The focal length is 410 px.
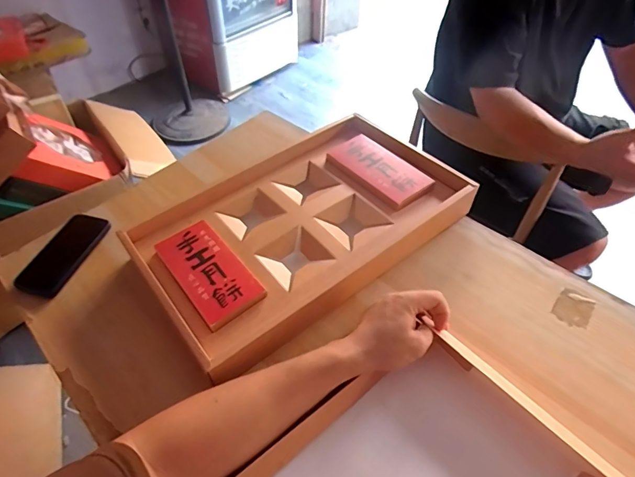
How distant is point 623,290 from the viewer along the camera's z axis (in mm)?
1560

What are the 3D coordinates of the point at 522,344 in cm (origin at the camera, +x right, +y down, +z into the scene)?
(25.8, 13.5, 53.7)

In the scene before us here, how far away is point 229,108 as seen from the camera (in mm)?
2422

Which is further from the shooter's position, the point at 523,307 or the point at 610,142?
the point at 610,142

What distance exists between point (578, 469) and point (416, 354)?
18.8cm

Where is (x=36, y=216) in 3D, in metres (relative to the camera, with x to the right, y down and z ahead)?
(-0.816, -0.063, 1.132)

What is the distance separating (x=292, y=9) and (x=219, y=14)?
0.630 m

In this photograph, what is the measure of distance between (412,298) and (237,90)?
2.313m

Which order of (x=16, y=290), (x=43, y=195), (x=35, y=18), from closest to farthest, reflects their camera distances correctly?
(x=16, y=290) → (x=43, y=195) → (x=35, y=18)

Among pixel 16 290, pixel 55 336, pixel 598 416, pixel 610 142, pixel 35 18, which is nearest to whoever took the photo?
pixel 598 416

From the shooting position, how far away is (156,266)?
0.572m

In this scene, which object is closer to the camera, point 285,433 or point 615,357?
point 285,433

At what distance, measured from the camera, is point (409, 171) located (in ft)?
2.239

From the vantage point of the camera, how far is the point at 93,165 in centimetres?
128.9

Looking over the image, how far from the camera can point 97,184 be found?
3.960 feet

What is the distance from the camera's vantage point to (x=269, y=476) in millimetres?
423

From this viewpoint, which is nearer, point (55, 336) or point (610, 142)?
point (55, 336)

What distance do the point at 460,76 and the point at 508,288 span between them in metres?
0.578

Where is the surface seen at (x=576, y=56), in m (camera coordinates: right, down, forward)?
(0.633, -0.448, 1.054)

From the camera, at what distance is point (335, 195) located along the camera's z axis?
26.27 inches

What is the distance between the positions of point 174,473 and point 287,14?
8.951 feet

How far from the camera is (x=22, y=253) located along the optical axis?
0.646m

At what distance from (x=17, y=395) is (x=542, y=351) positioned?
1.354 meters
